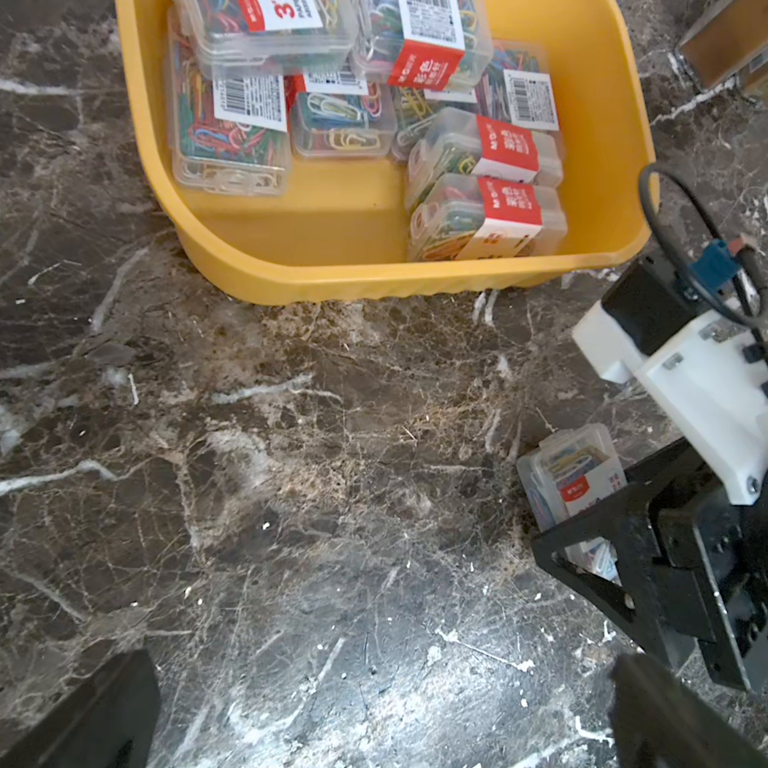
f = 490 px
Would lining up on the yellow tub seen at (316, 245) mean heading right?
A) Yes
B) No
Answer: B) No
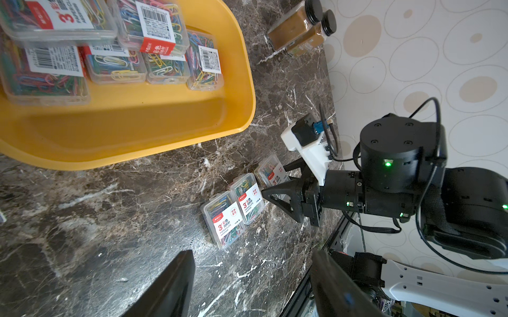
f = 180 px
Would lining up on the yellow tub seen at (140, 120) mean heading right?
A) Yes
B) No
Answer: B) No
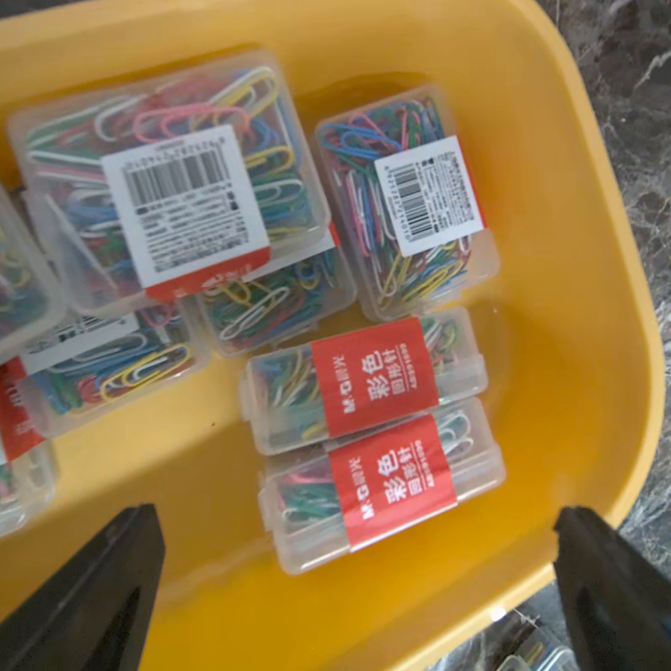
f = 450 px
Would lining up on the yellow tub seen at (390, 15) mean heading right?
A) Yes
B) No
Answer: A) Yes
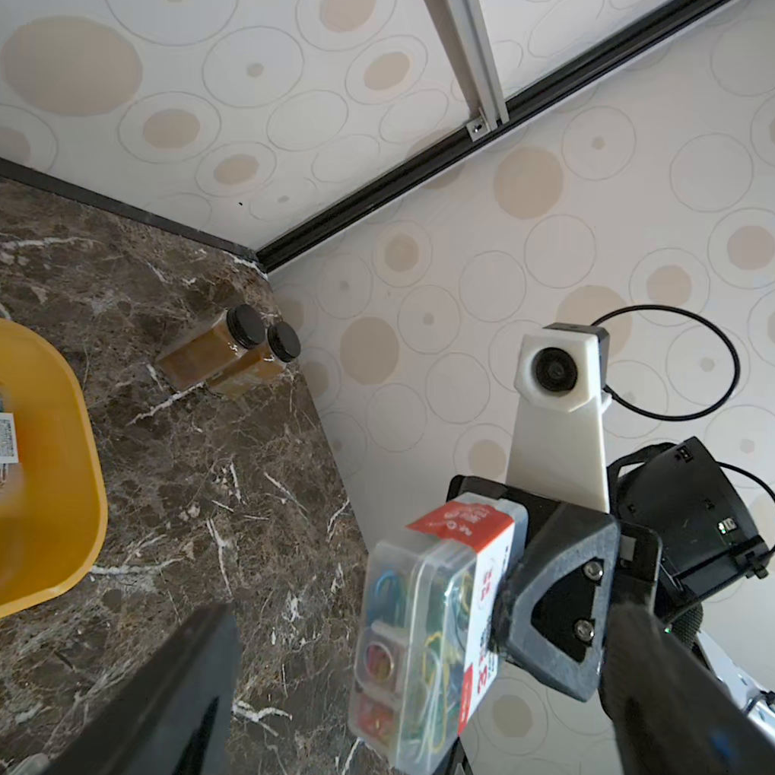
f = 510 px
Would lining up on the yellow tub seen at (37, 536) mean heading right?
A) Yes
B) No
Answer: B) No
